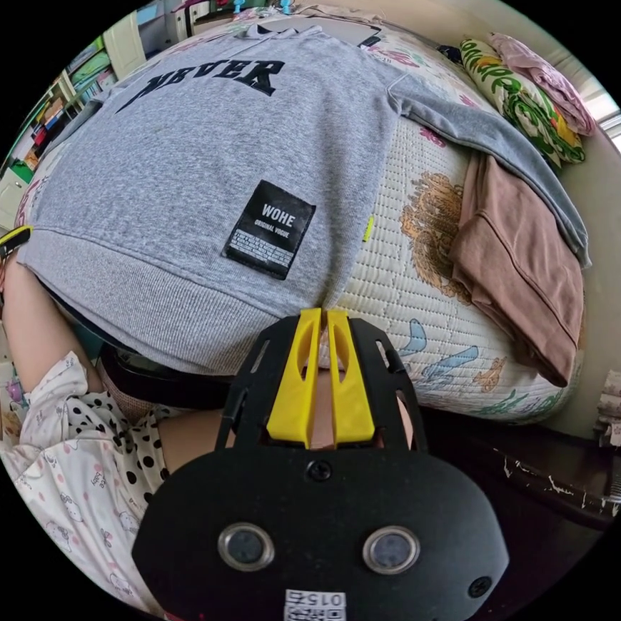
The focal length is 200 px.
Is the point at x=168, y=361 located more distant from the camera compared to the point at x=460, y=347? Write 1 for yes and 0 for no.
0
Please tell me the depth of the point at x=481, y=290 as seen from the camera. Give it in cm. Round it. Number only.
20
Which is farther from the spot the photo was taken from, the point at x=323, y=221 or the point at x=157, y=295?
point at x=323, y=221
